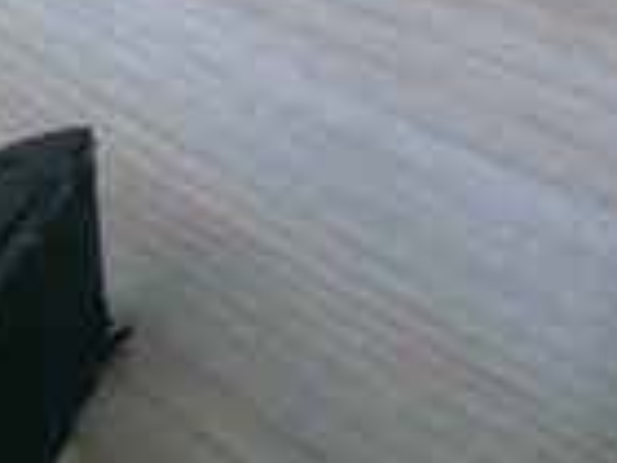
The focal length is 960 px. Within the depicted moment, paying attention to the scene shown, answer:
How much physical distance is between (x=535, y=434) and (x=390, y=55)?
0.049 metres

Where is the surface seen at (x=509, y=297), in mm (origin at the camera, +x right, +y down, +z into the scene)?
(22, 7, 107)

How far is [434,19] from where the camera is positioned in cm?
12.2

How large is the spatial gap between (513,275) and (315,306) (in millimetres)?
22

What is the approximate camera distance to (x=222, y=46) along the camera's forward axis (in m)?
0.122

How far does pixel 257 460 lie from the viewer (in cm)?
10.2

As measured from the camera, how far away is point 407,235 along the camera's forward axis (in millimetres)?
111

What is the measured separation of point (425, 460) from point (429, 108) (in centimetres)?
4.2

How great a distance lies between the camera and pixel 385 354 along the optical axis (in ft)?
0.346

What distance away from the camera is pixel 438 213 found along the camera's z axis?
11.2cm

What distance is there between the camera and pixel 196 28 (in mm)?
123

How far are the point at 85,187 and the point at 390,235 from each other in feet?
0.128

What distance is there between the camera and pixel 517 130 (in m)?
0.115

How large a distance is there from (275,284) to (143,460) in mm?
23

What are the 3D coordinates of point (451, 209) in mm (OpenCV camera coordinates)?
(17, -3, 112)

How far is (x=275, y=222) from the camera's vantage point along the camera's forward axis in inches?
4.41

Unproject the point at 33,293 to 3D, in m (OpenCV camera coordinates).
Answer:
(-0.021, 0.004, 0.074)
